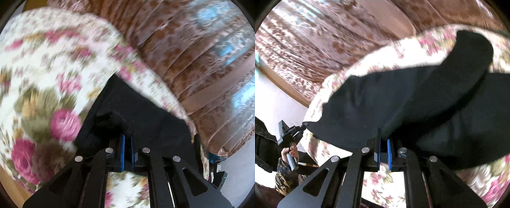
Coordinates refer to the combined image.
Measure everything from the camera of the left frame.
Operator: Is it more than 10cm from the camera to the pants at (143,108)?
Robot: yes
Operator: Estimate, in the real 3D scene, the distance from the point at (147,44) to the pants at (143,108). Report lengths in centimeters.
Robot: 34.8cm
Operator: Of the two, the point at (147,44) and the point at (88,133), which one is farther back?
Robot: the point at (147,44)
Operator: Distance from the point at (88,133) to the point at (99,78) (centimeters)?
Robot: 14.1cm
